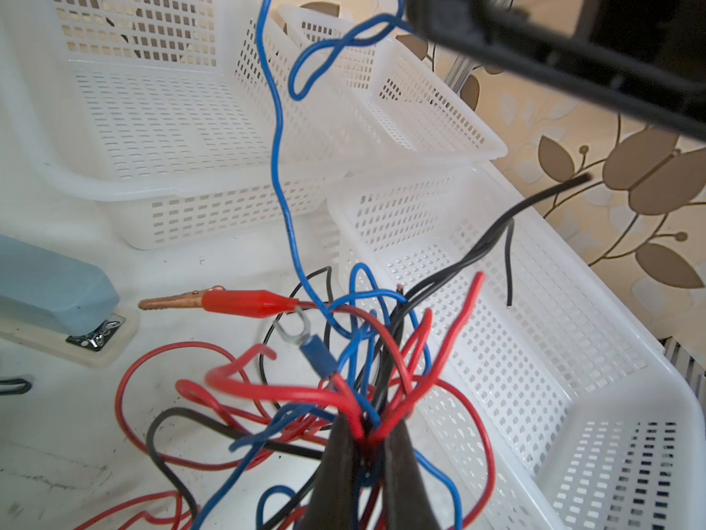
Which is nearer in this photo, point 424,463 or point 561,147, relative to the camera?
point 424,463

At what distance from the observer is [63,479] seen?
0.597 feet

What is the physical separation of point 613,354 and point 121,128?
1.950 feet

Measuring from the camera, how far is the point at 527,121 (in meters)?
0.676

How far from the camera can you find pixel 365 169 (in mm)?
296

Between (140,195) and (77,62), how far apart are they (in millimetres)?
320

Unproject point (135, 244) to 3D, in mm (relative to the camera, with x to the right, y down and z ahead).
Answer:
(-182, -16, 259)

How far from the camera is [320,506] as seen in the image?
0.200 feet

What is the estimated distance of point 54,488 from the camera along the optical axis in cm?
17.9

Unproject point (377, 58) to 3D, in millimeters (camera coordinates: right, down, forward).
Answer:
(50, -385, 588)

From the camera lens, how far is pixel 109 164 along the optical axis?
30.6cm

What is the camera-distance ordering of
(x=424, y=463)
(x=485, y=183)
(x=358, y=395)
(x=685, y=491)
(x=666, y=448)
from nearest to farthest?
(x=358, y=395) → (x=424, y=463) → (x=685, y=491) → (x=666, y=448) → (x=485, y=183)

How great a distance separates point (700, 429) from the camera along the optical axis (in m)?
0.245

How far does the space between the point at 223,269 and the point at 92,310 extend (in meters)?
0.112

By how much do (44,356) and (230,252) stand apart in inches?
5.66

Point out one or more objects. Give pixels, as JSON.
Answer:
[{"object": "red alligator clip", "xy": [238, 301]}, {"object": "blue cable", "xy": [277, 181]}]

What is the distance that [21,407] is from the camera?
7.58 inches

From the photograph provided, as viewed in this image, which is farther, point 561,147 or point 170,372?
point 561,147
